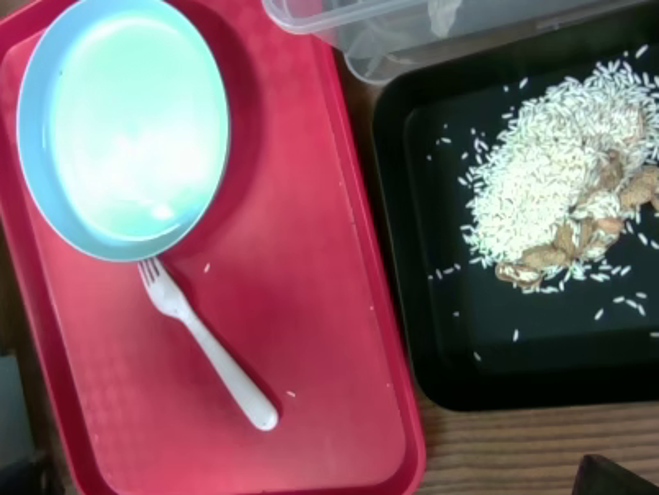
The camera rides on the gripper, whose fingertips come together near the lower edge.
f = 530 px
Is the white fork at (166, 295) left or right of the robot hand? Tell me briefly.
Left, no doubt.

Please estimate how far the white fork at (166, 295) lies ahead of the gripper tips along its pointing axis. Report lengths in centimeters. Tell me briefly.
Around 28 centimetres forward.

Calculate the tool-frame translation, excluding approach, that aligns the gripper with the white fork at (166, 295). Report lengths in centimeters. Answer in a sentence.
Shift 11 centimetres left and 10 centimetres down.

